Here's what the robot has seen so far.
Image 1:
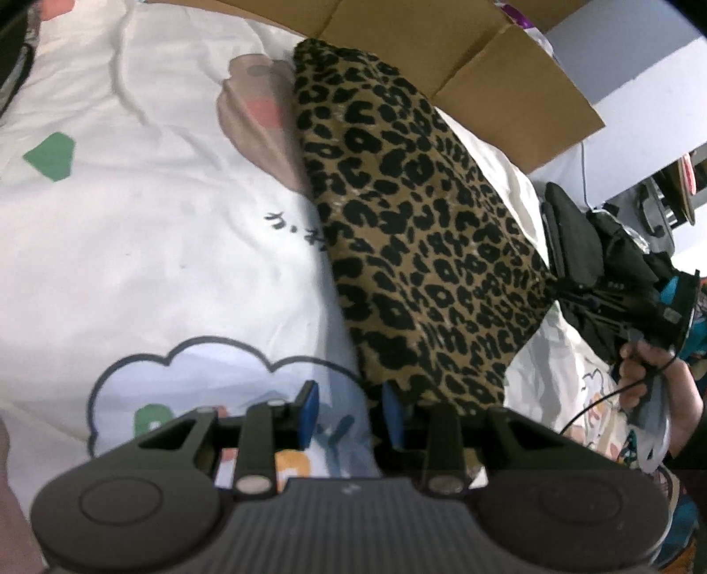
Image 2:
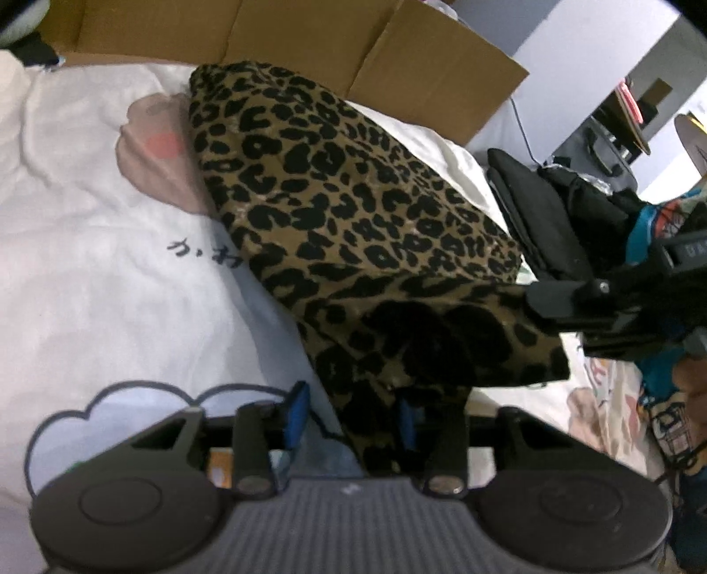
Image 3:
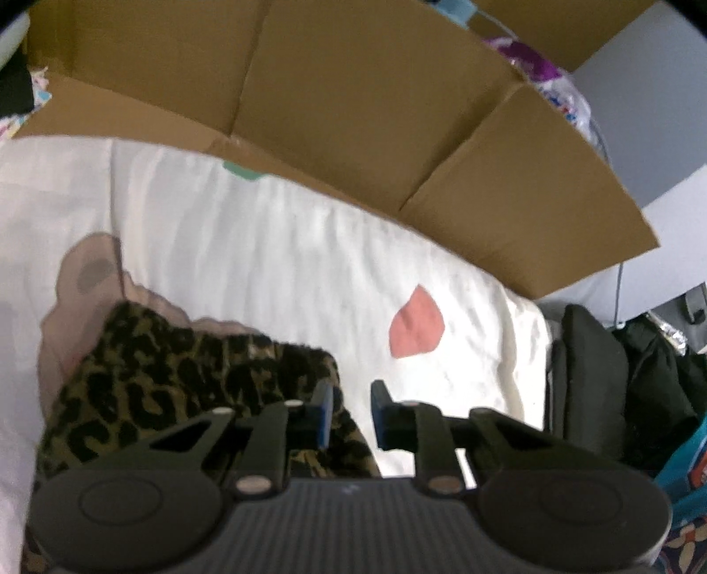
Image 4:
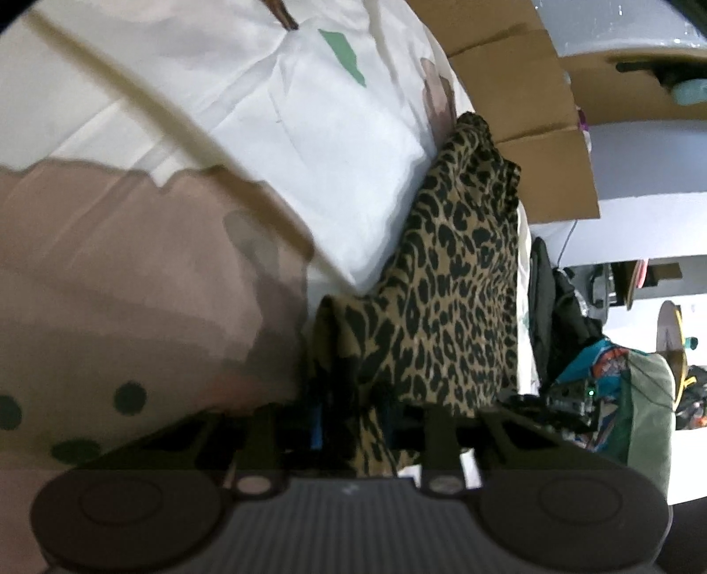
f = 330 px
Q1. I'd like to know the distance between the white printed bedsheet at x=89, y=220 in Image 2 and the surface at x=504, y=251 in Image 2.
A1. distance from the white printed bedsheet at x=89, y=220 in Image 2 to the surface at x=504, y=251 in Image 2 is roughly 395 mm

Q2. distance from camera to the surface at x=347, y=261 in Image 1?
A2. The camera's distance to the surface at x=347, y=261 in Image 1 comes out to 211 mm.

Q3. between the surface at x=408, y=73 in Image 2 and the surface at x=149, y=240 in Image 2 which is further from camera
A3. Comparing the surface at x=408, y=73 in Image 2 with the surface at x=149, y=240 in Image 2, the object at greater depth is the surface at x=408, y=73 in Image 2.

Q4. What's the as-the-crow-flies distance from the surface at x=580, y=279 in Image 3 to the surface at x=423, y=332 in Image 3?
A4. The estimated distance from the surface at x=423, y=332 in Image 3 to the surface at x=580, y=279 in Image 3 is 222 mm.

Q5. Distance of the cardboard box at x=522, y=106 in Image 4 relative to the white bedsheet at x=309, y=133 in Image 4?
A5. As the crow flies, the white bedsheet at x=309, y=133 in Image 4 to the cardboard box at x=522, y=106 in Image 4 is 551 mm.

